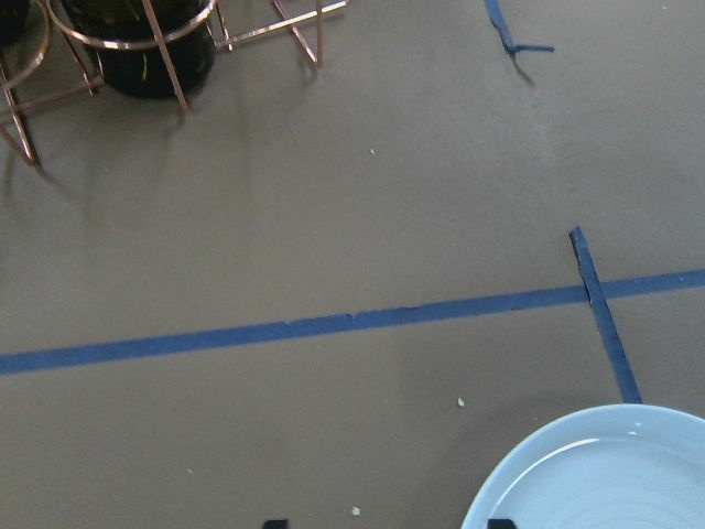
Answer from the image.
**Question:** Who's farther from the camera here, the spot at pixel [675, 133] or the spot at pixel [227, 234]?
**Answer:** spot at pixel [675, 133]

**Question:** Is the spot at pixel [412, 241] set back farther from the camera than the spot at pixel [72, 360]? Yes or no?
**Answer:** Yes

**Question:** Estimate depth: the spot at pixel [231, 133]. I need it in cm. Just the number.
**Answer:** 30.2

**Question:** Is distance camera to the spot at pixel [356, 368] smaller than 10 cm? Yes or no?
**Answer:** No

**Question:** Give me the depth of the spot at pixel [336, 353]. I need it in cm. Just the number.
**Answer:** 25.7

